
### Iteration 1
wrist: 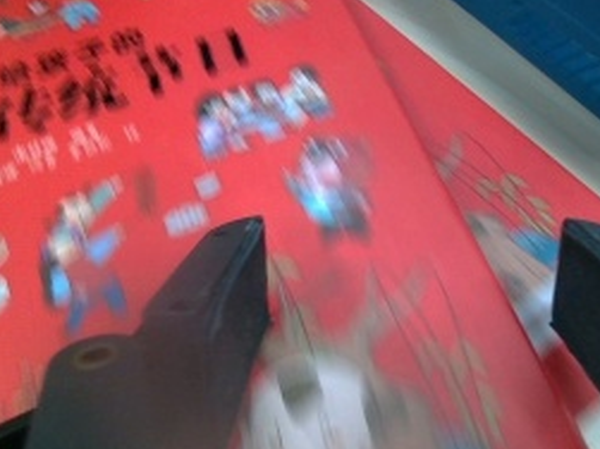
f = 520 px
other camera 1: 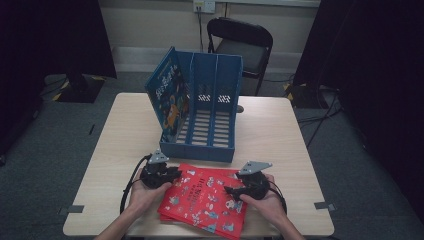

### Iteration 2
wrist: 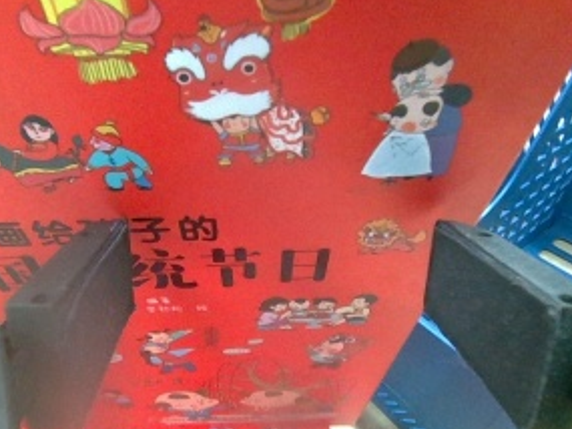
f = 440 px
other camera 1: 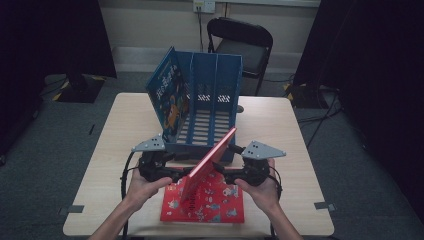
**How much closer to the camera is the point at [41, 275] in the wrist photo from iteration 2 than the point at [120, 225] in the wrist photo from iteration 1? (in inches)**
1.8

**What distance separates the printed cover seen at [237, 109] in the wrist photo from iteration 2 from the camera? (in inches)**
3.0

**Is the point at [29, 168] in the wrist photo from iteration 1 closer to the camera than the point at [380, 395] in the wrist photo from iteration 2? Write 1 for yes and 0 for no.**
1

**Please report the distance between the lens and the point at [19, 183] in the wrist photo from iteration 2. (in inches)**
3.2

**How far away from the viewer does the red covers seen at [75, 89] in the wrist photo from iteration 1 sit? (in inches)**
5.8

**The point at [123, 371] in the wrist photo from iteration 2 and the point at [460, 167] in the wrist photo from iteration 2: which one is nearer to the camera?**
point at [460, 167] in the wrist photo from iteration 2

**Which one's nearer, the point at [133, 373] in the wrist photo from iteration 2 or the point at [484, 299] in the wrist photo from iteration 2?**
point at [484, 299] in the wrist photo from iteration 2

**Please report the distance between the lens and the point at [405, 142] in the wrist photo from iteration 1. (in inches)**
4.5

